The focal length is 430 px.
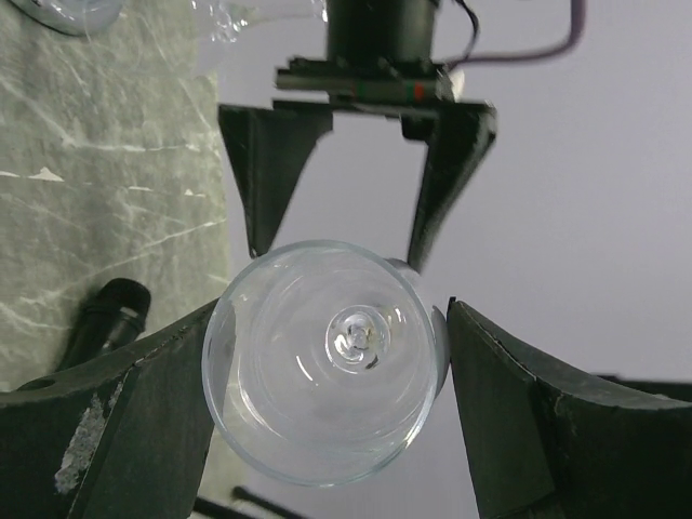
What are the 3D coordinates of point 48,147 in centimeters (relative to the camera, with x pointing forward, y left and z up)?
(33.2, 24.1, 8.6)

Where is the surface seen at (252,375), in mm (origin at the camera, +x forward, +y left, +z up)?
(138, 33, -38)

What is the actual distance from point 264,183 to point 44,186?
22.1 centimetres

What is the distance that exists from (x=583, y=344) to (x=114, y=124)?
60.7 cm

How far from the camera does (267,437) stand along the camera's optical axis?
5.35 inches

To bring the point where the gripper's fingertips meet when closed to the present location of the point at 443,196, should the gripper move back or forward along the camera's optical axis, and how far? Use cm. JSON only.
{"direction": "forward", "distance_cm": 3.6}

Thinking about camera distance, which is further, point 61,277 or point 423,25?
point 61,277

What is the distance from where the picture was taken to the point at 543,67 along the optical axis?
1.793ft

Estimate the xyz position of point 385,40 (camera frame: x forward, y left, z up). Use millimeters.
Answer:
(202, -15, 103)

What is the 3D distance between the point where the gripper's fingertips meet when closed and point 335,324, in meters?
0.008

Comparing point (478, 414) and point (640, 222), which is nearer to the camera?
point (478, 414)

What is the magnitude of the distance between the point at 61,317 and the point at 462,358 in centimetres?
34.2

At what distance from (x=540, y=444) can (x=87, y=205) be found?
15.91 inches

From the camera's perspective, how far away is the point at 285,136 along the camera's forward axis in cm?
23.5

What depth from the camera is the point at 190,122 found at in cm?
53.0

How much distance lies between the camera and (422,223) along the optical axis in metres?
0.191

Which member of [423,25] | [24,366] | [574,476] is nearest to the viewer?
[574,476]

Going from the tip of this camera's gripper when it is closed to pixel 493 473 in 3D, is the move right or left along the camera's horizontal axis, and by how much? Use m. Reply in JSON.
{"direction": "right", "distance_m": 0.037}

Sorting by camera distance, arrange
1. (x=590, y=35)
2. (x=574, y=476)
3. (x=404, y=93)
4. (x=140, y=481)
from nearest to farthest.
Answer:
1. (x=574, y=476)
2. (x=140, y=481)
3. (x=404, y=93)
4. (x=590, y=35)

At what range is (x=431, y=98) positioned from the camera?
18.1cm

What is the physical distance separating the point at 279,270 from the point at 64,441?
82 millimetres

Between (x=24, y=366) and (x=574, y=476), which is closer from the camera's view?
(x=574, y=476)

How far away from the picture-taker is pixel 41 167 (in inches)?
12.82

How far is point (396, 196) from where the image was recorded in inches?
23.10

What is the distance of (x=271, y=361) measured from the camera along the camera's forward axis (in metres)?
0.142

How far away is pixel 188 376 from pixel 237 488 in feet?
1.959

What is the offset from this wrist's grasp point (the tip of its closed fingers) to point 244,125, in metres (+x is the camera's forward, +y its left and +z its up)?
(0.061, 0.049, 0.084)
